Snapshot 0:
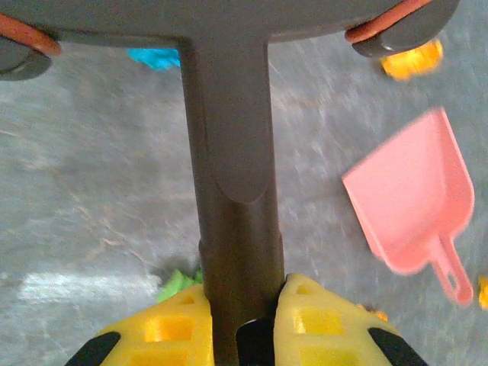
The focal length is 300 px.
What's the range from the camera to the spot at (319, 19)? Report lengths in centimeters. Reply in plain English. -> As far as I can tell, the spot at (319, 19) is 7 cm from the camera.
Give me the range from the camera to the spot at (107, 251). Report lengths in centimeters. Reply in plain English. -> The camera sees the spot at (107, 251) at a depth of 21 cm.
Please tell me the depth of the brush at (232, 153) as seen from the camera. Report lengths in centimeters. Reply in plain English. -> The photo places the brush at (232, 153) at a depth of 7 cm.
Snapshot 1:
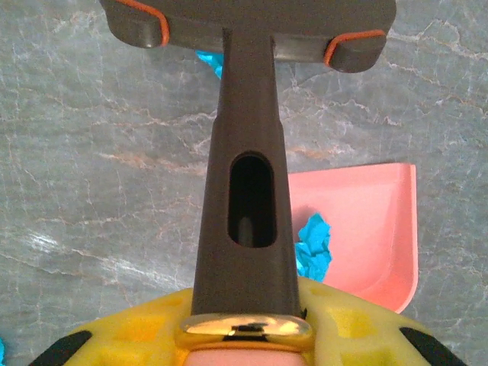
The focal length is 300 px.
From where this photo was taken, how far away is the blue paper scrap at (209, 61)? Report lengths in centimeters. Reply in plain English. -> The blue paper scrap at (209, 61) appears at a camera distance of 20 cm.
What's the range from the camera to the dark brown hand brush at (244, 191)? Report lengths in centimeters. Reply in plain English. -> The dark brown hand brush at (244, 191) is at a depth of 8 cm.
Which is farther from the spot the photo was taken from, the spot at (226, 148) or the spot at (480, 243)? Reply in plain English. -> Comparing the spot at (480, 243) and the spot at (226, 148), the more distant object is the spot at (480, 243).
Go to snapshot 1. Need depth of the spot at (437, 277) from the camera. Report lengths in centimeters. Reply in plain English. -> The scene depth at the spot at (437, 277) is 29 cm.
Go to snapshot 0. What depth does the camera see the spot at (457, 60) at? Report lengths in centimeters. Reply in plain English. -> The photo places the spot at (457, 60) at a depth of 32 cm.
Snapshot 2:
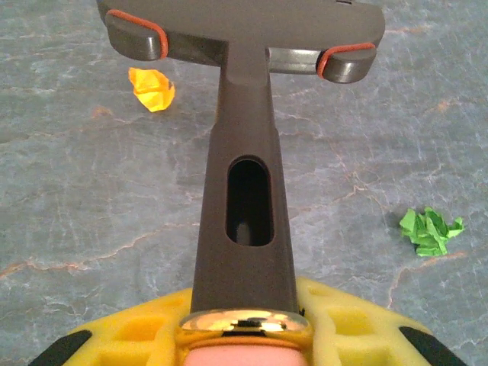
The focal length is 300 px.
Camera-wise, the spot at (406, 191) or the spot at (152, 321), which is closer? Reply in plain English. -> Looking at the spot at (406, 191) and the spot at (152, 321), the camera sits closer to the spot at (152, 321).
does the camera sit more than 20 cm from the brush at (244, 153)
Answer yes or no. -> no
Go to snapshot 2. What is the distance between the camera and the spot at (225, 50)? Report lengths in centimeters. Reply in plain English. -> Seen from the camera, the spot at (225, 50) lies at a depth of 12 cm.
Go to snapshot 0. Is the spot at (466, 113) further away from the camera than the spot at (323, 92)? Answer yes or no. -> yes
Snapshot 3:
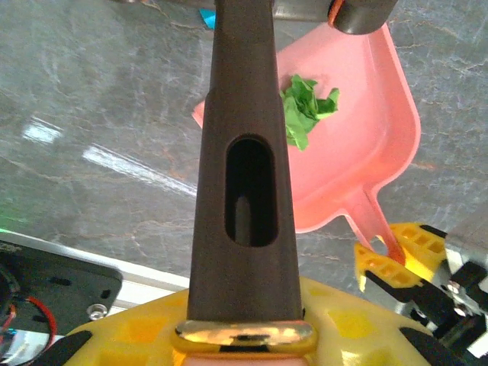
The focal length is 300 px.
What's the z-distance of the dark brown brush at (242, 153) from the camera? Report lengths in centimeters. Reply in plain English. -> The dark brown brush at (242, 153) is at a depth of 8 cm.
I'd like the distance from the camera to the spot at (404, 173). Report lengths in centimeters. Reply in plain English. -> From the lens, the spot at (404, 173) is about 28 cm away.
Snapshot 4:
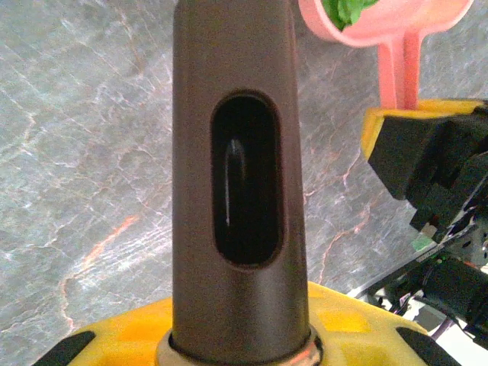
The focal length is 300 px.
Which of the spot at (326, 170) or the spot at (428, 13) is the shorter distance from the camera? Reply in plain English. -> Of the spot at (326, 170) and the spot at (428, 13), the shallower in depth is the spot at (428, 13).
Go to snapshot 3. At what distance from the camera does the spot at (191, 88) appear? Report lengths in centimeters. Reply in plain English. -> Along the camera's viewing axis, the spot at (191, 88) is 20 cm out.
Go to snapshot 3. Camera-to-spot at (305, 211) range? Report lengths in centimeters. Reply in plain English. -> The estimated depth of the spot at (305, 211) from the camera is 25 cm.
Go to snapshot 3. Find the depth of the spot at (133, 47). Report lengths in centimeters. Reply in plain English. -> The spot at (133, 47) is at a depth of 18 cm.
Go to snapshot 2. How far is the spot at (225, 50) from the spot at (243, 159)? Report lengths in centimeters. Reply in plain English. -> In the real scene, the spot at (225, 50) and the spot at (243, 159) are separated by 6 cm, point to point.
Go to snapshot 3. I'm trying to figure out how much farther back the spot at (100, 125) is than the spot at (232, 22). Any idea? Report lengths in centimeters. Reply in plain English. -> The depth of the spot at (100, 125) exceeds that of the spot at (232, 22) by 10 cm.
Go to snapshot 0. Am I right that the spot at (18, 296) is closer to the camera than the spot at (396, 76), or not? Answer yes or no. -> yes
